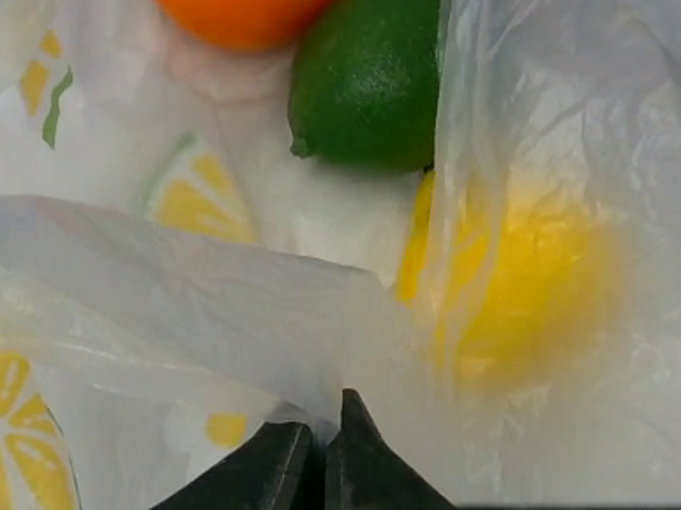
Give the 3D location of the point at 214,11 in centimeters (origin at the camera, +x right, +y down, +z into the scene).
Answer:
(-4.6, -8.8, 26.0)

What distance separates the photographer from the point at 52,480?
0.734 ft

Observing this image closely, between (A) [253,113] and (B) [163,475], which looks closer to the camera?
(B) [163,475]

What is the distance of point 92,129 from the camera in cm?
27.1

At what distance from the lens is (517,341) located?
0.254m

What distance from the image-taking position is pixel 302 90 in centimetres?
25.9

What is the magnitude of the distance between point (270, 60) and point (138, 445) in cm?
15.9

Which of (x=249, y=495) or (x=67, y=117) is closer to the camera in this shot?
(x=249, y=495)

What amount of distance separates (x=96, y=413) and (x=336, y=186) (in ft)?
0.408

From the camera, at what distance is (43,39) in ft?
0.922

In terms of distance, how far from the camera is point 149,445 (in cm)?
22.8

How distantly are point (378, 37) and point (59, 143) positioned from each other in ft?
0.413

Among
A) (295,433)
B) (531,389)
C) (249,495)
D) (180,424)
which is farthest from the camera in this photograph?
(531,389)

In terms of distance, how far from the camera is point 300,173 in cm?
28.0

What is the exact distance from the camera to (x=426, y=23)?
25.0cm

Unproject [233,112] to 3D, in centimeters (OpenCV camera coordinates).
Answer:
(-4.3, -5.7, 28.5)

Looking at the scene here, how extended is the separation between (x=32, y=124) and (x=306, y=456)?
216 millimetres
